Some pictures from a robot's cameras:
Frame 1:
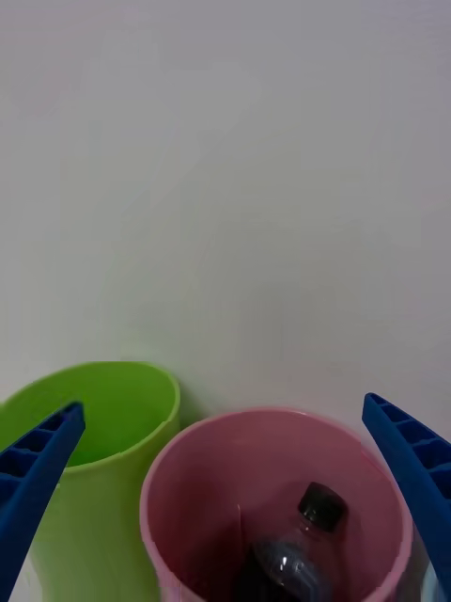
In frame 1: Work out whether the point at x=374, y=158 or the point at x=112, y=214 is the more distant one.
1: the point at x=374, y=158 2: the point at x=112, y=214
2

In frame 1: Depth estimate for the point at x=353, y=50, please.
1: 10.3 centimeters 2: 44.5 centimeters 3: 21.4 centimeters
3

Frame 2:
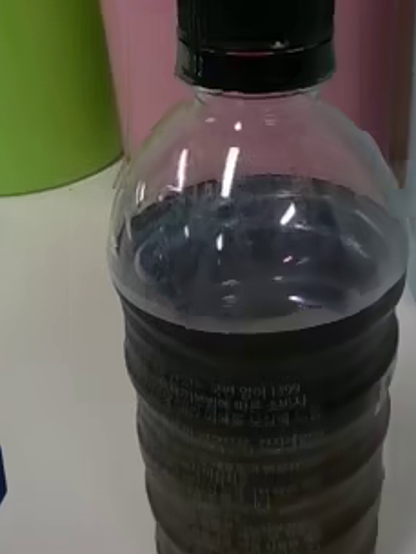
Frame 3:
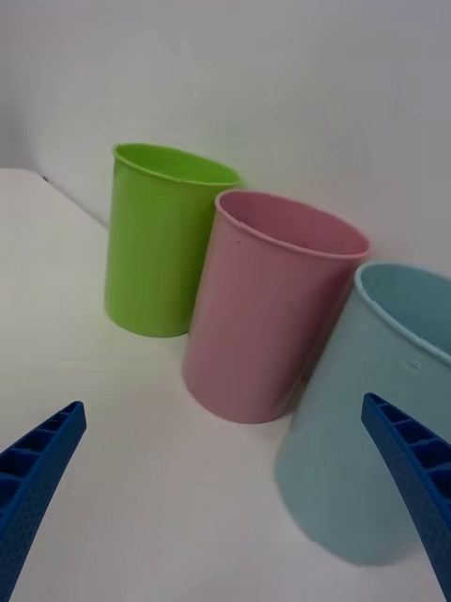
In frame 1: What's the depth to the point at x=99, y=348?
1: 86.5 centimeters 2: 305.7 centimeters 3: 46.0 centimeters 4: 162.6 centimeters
3

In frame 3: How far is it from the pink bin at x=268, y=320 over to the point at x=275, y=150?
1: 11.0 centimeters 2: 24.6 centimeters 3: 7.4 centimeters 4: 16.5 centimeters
2

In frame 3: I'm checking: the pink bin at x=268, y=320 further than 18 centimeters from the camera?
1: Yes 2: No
1

